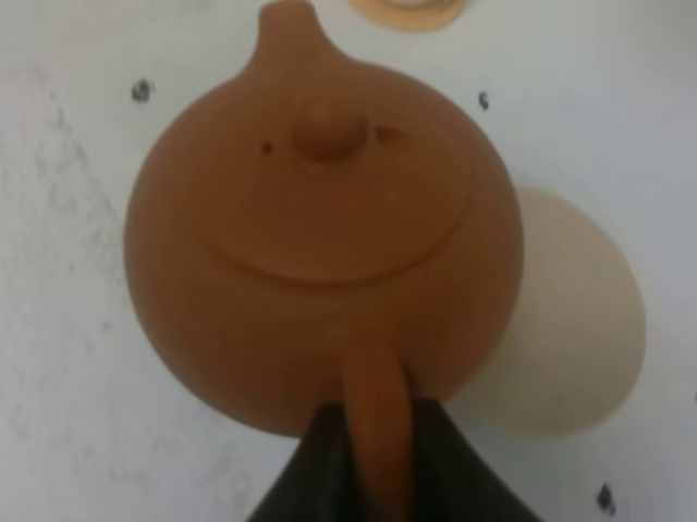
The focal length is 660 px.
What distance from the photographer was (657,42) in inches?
14.27

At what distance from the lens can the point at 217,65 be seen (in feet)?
0.92

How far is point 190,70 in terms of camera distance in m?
0.28

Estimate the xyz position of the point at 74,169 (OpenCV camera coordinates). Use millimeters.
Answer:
(-103, -35, 249)

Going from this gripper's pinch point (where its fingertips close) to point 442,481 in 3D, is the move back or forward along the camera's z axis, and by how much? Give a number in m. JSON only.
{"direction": "back", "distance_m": 0.033}

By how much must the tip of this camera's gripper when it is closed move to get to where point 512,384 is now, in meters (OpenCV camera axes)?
(0.063, 0.019, 0.149)

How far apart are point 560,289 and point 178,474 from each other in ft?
0.57

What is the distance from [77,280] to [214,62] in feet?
0.35

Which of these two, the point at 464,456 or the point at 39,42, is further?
the point at 39,42

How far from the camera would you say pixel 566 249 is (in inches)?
11.74

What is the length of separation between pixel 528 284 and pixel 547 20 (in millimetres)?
148

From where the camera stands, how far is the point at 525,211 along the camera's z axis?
0.979ft

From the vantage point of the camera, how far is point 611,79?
1.125 feet

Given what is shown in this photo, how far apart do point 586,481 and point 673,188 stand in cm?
15.4

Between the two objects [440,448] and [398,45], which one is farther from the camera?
[398,45]

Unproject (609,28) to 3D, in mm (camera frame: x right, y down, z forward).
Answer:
(136, -124, 355)

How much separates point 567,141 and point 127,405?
0.753ft

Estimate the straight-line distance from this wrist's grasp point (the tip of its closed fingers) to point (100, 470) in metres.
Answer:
0.14

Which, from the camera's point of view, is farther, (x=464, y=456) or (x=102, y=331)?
(x=102, y=331)

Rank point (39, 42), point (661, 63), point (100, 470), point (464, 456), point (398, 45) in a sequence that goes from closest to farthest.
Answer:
point (464, 456)
point (100, 470)
point (39, 42)
point (398, 45)
point (661, 63)

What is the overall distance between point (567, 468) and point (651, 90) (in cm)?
20.3

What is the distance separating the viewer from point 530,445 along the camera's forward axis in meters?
0.27

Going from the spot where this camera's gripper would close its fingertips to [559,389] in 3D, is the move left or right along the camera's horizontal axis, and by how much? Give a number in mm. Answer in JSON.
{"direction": "right", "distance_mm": 82}

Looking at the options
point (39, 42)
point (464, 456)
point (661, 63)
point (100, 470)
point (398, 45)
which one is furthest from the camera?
point (661, 63)

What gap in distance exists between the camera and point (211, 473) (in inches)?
8.98

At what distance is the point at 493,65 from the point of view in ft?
1.06

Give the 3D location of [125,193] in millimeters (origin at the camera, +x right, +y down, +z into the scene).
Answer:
(-85, -26, 252)
